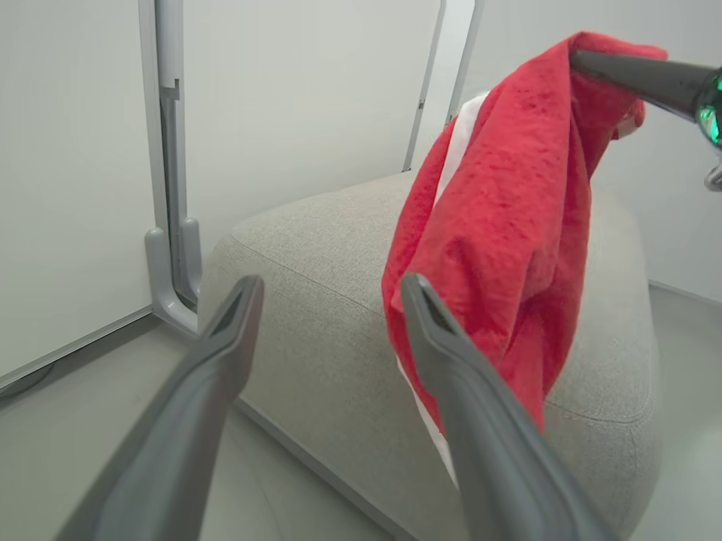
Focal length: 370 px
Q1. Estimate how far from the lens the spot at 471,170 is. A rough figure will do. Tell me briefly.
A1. Looks like 225mm.

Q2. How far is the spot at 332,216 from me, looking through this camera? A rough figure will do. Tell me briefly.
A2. Somewhere near 524mm.

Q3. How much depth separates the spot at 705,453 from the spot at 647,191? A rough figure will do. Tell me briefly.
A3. Around 465mm, I think.

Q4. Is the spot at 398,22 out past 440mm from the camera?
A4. Yes.

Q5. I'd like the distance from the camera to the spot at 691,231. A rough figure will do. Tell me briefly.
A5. 1140mm.

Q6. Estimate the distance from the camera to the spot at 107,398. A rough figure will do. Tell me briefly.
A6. That's 604mm.

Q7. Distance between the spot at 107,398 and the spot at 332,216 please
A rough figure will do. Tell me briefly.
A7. About 500mm.

